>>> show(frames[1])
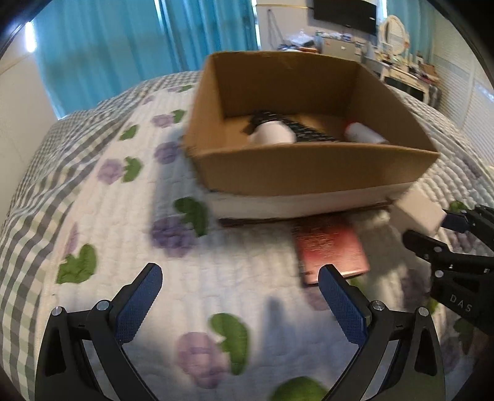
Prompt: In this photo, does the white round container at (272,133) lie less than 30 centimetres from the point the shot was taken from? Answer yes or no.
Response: yes

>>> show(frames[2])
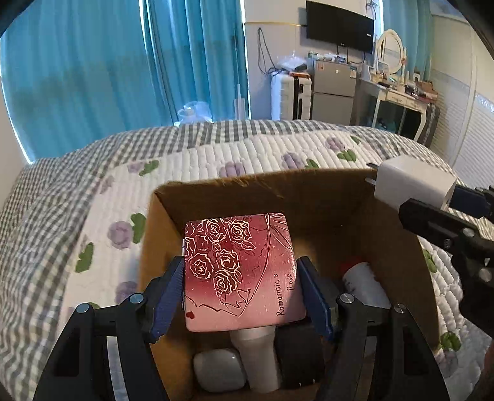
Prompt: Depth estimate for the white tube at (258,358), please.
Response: 13.2 centimetres

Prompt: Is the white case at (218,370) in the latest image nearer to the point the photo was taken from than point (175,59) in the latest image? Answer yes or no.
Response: yes

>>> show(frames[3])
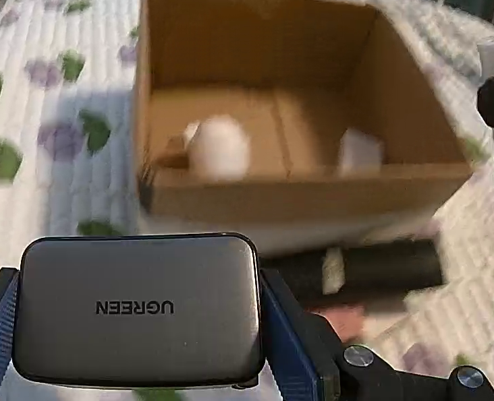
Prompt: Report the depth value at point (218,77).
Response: 37.8 centimetres

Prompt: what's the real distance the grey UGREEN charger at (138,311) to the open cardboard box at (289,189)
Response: 13.0 centimetres

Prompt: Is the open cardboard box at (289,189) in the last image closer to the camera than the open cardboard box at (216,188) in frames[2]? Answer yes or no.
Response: no

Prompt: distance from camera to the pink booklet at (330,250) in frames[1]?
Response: 15.5 centimetres

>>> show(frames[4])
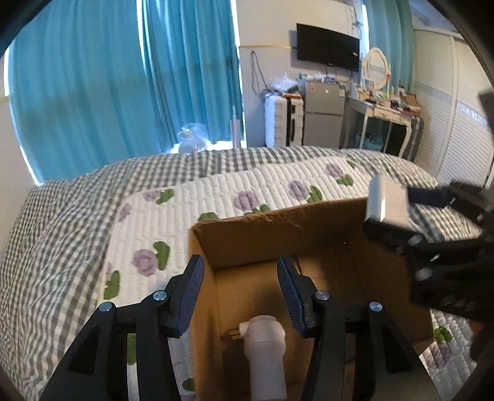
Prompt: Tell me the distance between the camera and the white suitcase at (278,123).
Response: 149.1 centimetres

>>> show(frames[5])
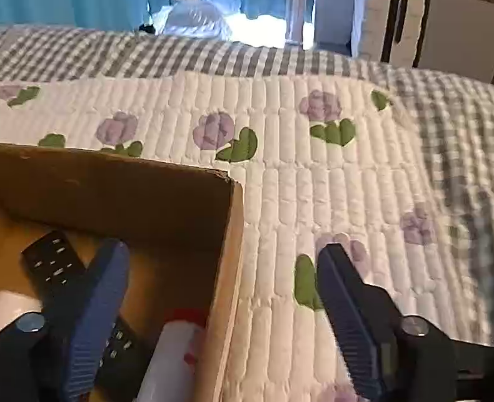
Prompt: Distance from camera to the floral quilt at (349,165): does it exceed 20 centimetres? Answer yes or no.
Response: yes

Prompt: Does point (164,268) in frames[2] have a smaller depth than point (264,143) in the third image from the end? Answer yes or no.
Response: yes

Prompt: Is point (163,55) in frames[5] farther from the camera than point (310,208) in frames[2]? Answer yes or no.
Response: yes

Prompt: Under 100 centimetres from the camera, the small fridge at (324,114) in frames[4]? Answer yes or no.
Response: no

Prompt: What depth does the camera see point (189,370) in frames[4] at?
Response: 15.8 centimetres

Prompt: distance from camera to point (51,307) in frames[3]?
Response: 9.6 centimetres

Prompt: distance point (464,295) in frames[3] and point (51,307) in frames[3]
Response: 31.1 centimetres

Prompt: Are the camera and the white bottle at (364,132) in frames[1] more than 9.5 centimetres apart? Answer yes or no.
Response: yes

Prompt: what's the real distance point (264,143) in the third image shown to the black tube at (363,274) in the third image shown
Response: 15.0 centimetres

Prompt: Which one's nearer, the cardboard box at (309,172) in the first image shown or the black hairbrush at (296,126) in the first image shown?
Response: the cardboard box

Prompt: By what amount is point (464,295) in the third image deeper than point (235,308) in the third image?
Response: 19.6 centimetres

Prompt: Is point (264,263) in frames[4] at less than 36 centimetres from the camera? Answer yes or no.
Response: yes

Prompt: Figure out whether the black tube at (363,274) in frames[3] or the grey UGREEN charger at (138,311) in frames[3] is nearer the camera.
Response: the grey UGREEN charger

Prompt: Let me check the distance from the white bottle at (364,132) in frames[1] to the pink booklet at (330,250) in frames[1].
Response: 15.5 centimetres

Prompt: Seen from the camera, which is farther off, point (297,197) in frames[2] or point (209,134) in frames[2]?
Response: point (209,134) in frames[2]

